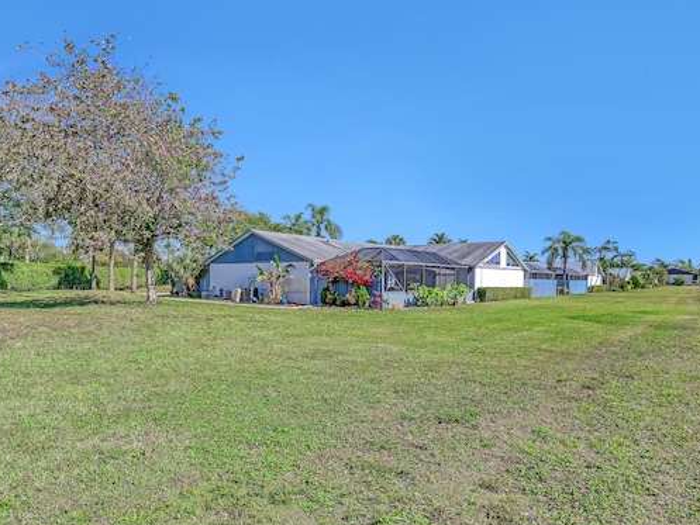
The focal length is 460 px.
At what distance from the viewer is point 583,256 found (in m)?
48.2

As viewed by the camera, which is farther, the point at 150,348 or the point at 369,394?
the point at 150,348

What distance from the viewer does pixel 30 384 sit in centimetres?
628

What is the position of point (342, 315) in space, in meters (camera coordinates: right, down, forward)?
(-0.27, 2.08, 17.54)

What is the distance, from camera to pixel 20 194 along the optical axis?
58.2 feet

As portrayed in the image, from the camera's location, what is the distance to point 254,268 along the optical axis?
87.1 ft

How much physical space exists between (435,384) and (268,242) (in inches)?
796

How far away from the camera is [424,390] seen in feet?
21.2

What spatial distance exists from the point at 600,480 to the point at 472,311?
1738 cm

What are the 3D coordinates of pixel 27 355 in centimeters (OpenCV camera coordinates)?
(-573, 166, 807)

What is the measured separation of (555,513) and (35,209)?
19635 mm

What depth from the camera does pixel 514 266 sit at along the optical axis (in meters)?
36.6

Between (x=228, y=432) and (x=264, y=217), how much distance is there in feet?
153

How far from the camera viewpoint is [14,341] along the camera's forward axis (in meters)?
9.16

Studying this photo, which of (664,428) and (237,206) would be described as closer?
(664,428)

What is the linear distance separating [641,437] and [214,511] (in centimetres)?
421

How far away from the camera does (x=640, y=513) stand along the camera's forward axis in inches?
123

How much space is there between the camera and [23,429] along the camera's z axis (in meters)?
4.59

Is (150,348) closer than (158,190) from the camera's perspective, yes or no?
Yes

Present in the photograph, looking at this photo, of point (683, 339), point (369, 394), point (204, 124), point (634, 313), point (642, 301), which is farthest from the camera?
point (642, 301)

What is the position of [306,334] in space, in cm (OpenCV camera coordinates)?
(-116, 193, 1214)

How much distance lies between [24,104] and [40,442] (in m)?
16.4

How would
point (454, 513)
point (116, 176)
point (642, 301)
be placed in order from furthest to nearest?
point (642, 301) → point (116, 176) → point (454, 513)
